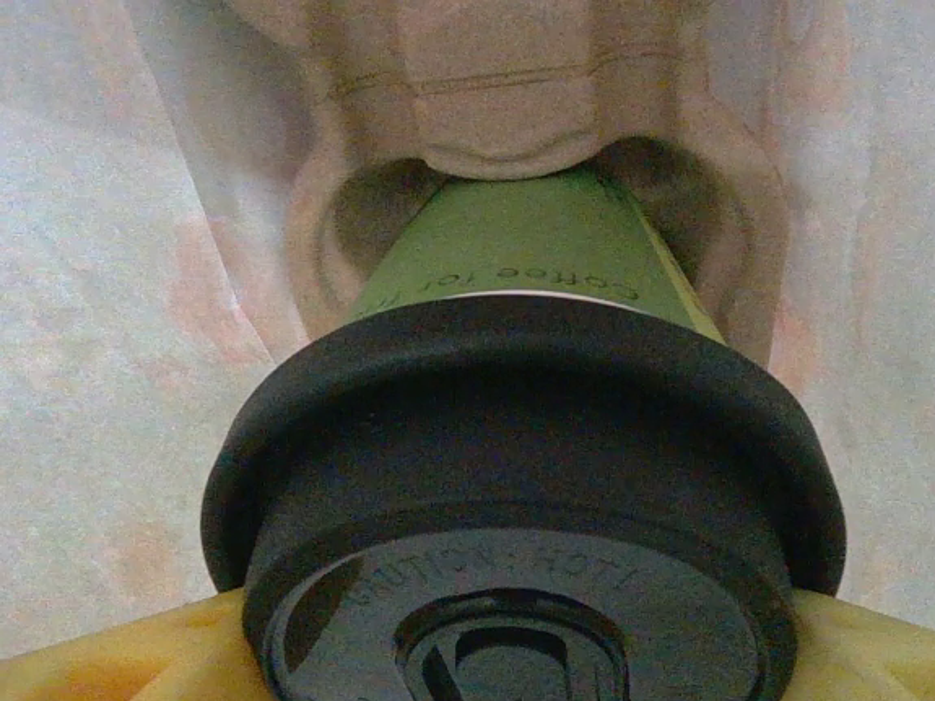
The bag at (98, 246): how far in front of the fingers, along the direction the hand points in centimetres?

about 9.7 cm

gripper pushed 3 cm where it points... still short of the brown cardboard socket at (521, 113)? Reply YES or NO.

YES

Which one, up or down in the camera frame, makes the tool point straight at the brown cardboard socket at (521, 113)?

up

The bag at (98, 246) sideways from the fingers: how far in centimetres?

left 11.3 cm

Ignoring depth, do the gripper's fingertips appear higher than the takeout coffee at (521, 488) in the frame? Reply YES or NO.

NO

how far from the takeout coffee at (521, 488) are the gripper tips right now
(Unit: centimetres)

about 4.0 cm

